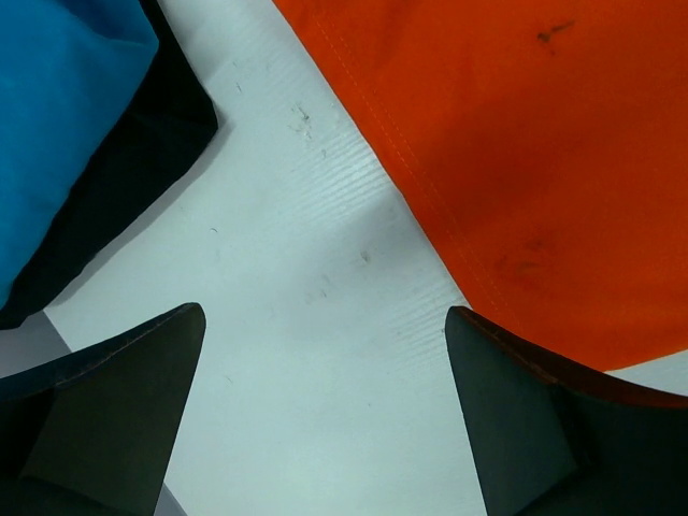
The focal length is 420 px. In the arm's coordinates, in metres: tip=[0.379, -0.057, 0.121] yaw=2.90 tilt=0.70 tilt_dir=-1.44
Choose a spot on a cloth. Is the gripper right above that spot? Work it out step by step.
Cloth: at (524, 123)
Going straight down, the gripper lands at: (382, 254)
Gap right in the image ≈ 0.068 m
Gap up in the image ≈ 0.070 m
Image right, in the arm's axes = (cos(yaw), sin(yaw)) = (cos(2.90), sin(2.90)) = (-0.971, 0.239)
Image up, in the arm's axes = (-sin(yaw), cos(yaw)) = (-0.239, -0.971)
Move = gap right × image right + gap up × image up = 0.068 × (-0.971, 0.239) + 0.070 × (-0.239, -0.971) = (-0.083, -0.052) m
New position = tip + move = (0.379, -0.057) + (-0.083, -0.052) = (0.296, -0.109) m
Distance to move = √((-0.083)² + (-0.052)²) = 0.098 m
Lined up (within 0.02 m)? 0.098 ≥ 0.02, so no
